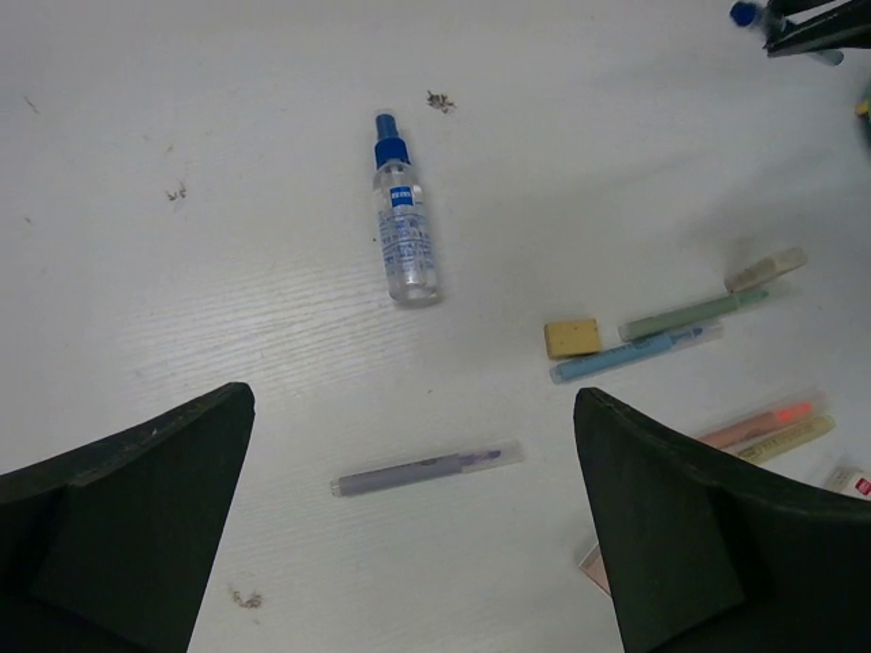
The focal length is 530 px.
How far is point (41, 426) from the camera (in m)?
0.336
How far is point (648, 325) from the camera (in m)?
0.349
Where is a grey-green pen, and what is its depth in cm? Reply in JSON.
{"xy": [694, 316], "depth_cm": 35.2}
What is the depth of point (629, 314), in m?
0.358
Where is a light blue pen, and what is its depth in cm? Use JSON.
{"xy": [633, 357], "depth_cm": 34.5}
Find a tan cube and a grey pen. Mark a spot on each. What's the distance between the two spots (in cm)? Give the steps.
Tan cube: at (573, 336), depth ≈ 34.2 cm
Grey pen: at (422, 472), depth ≈ 33.0 cm
Difference across the image ≈ 12.8 cm
Depth difference = 34.2 - 33.0 = 1.2 cm
Straight-line distance = √(difference across the image² + depth difference²) = √(12.8² + 1.2²) = 12.9 cm
